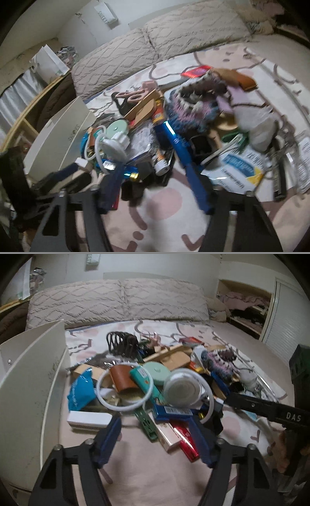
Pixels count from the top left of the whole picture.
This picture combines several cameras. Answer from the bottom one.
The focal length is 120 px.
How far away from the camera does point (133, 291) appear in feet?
1.89

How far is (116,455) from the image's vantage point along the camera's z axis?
0.392ft

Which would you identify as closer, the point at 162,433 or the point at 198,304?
the point at 162,433

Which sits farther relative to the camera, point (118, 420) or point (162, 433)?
point (162, 433)

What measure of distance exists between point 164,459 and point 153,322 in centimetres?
46.1

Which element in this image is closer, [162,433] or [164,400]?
[162,433]

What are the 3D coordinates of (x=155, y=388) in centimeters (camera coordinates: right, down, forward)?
(0.3, 0.1, 16.9)

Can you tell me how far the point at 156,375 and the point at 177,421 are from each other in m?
0.07

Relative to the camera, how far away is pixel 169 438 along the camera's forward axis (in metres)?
0.13

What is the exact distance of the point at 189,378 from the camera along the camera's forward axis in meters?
0.14

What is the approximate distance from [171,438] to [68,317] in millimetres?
687

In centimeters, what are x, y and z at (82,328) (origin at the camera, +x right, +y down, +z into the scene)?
(-28.2, -22.9, 37.0)

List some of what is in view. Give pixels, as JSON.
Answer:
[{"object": "white ring", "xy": [124, 388]}]

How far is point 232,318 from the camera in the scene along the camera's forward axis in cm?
102.5

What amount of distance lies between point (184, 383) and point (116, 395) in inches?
3.56

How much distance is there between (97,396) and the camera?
14.7cm

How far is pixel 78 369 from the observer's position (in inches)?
7.12

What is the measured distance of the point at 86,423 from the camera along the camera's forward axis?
4.96 inches
